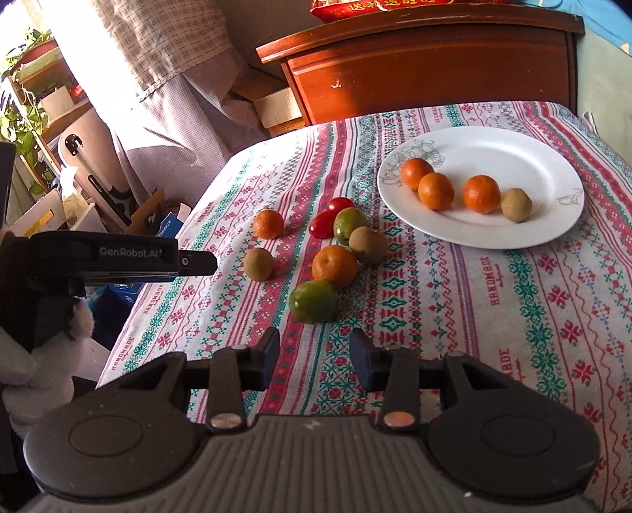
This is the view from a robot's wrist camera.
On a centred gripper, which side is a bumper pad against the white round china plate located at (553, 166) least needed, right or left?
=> left
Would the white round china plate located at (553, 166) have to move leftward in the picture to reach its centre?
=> yes
